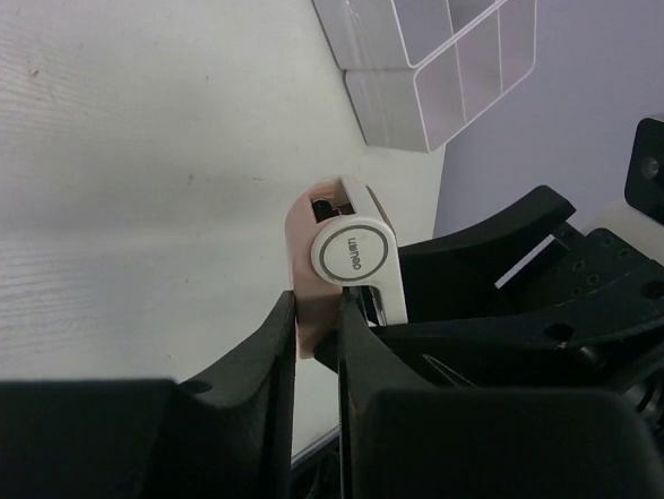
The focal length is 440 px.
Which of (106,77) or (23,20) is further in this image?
(106,77)

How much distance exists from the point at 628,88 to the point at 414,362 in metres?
0.616

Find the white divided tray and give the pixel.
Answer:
(423, 77)

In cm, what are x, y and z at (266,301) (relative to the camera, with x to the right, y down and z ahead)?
(-5.5, 4.4, 37.2)

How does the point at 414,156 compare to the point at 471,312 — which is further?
the point at 414,156

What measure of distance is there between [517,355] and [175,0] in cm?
26.1

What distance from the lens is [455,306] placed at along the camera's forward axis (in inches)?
8.10

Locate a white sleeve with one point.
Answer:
[350, 252]

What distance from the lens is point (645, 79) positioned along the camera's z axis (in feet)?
1.856

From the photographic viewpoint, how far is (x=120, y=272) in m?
0.256

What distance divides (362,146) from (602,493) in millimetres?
448

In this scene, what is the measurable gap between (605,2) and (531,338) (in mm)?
651

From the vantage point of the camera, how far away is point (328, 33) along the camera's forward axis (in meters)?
0.371

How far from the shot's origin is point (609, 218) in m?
0.191

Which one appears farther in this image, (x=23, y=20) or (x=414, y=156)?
(x=414, y=156)

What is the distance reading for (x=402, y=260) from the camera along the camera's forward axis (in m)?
0.193

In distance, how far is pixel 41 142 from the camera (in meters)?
0.211

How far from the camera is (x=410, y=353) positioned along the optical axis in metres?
0.150

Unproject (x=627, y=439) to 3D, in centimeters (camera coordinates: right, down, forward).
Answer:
(2.1, 1.4, 3.1)
